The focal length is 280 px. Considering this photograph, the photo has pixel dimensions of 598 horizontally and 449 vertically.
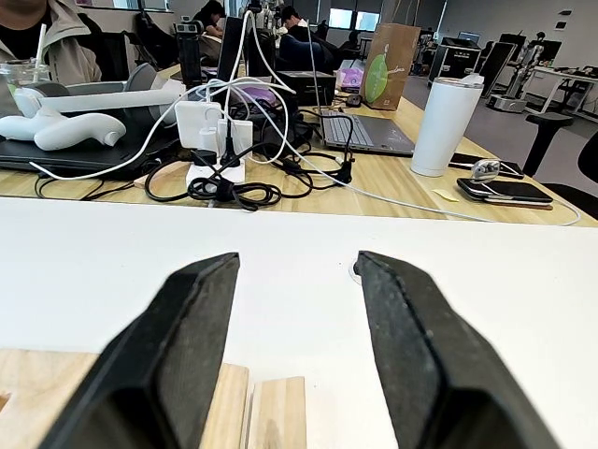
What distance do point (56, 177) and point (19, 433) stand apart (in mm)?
394

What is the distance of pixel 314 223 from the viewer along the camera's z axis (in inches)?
15.84

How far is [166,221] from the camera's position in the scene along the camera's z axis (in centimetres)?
37.3

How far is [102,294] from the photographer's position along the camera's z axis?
0.890 feet

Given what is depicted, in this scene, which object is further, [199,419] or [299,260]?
[299,260]

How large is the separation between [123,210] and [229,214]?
5.46 inches

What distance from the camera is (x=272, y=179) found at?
51.5 centimetres

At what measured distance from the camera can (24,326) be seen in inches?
9.26

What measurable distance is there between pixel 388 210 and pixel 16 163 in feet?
1.96

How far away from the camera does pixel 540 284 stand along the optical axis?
0.34m

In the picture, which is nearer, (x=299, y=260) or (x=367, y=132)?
(x=299, y=260)

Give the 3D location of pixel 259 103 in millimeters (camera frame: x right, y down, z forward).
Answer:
(-78, -275, 563)

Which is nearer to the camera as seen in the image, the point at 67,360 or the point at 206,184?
the point at 67,360

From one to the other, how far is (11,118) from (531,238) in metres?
0.86

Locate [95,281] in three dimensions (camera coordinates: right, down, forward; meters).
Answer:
(-0.202, 0.039, 0.283)

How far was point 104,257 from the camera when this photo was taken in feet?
1.02

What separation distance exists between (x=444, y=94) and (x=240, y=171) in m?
0.39

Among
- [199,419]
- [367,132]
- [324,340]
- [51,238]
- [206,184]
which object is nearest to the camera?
[199,419]

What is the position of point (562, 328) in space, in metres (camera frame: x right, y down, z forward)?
(0.269, 0.088, 0.287)

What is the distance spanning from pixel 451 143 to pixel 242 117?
404mm

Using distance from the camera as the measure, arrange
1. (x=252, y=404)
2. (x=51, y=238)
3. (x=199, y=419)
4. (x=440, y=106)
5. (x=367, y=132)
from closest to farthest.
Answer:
(x=199, y=419) < (x=252, y=404) < (x=51, y=238) < (x=440, y=106) < (x=367, y=132)

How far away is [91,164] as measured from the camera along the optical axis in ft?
1.47

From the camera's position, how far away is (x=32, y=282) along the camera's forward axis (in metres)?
0.27
